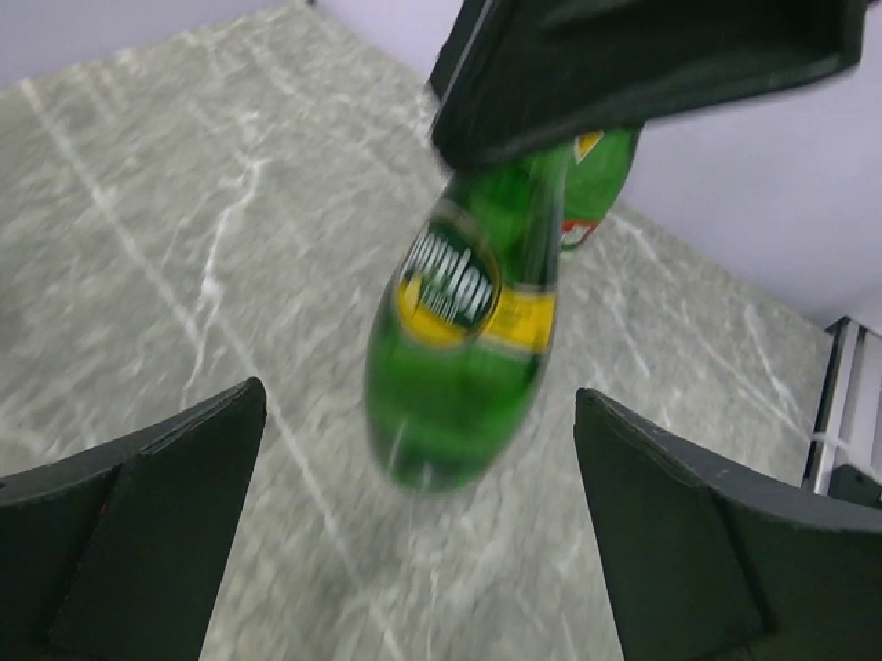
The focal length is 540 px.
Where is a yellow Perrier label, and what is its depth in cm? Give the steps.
Position in the image: (455, 302)
Endpoints: (472, 341), (477, 229)
Apparent size = √((477 − 472)² + (341 − 229)²) = 112 px
Actual size ≈ 3.3 cm
Depth = focal length × actual size ÷ apparent size = 540 × 3.3 ÷ 112 = 15.9 cm
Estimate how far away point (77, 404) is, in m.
0.31
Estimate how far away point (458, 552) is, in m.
0.32
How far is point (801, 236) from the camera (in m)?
0.52
